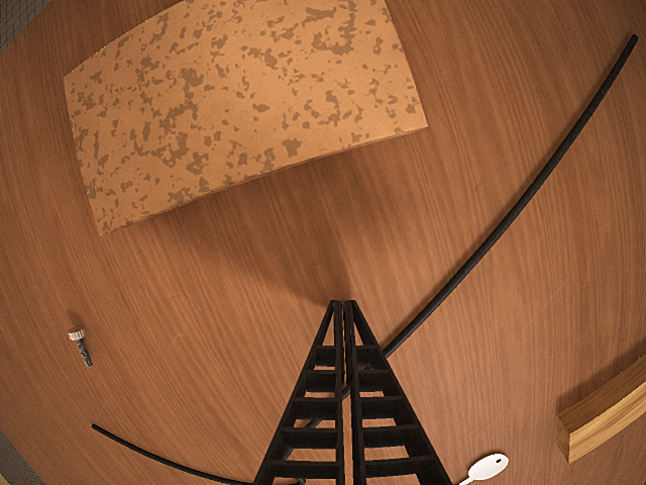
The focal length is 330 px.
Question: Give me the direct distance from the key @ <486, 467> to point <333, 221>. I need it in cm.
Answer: approx. 19.0 cm

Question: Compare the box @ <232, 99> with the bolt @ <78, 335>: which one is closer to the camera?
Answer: the box

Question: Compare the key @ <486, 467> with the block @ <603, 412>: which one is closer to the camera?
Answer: the block

